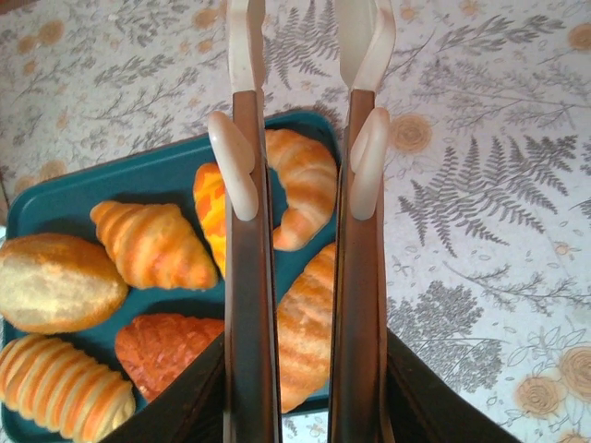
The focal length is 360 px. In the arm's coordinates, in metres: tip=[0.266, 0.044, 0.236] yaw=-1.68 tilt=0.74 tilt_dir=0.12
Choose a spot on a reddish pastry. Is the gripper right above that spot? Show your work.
Reddish pastry: pixel (159, 345)
Spot straight below the gripper: (304, 345)
Gap right in the picture ≈ -0.158 m
Gap up in the picture ≈ -0.015 m
Picture right, in the arm's axes = (cos(yaw), sin(yaw)) = (cos(-1.68), sin(-1.68)) = (-0.109, -0.994)
Picture up, in the arm's axes = (-sin(yaw), cos(yaw)) = (0.994, -0.109)
Move = gap right × picture right + gap up × picture up = -0.158 × (-0.109, -0.994) + (-0.015) × (0.994, -0.109) = (0.002, 0.159) m
Goal = tip + move = (0.266, 0.044) + (0.002, 0.159) = (0.268, 0.203) m
Length of the move = √(0.002² + 0.159²) = 0.159 m
Lined up (within 0.02 m)? 0.159 ≥ 0.02, so no
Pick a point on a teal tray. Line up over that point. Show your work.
Teal tray: pixel (159, 175)
Spot straight below the gripper: (304, 345)
Gap right in the picture ≈ -0.198 m
Gap up in the picture ≈ 0.153 m
Picture right, in the arm's axes = (cos(yaw), sin(yaw)) = (cos(-1.68), sin(-1.68)) = (-0.109, -0.994)
Picture up, in the arm's axes = (-sin(yaw), cos(yaw)) = (0.994, -0.109)
Move = gap right × picture right + gap up × picture up = -0.198 × (-0.109, -0.994) + 0.153 × (0.994, -0.109) = (0.174, 0.180) m
Goal = tip + move = (0.266, 0.044) + (0.174, 0.180) = (0.440, 0.224) m
Length of the move = √(0.174² + 0.180²) = 0.250 m
Lined up to begin with (within 0.02 m)? 0.250 ≥ 0.02, so no
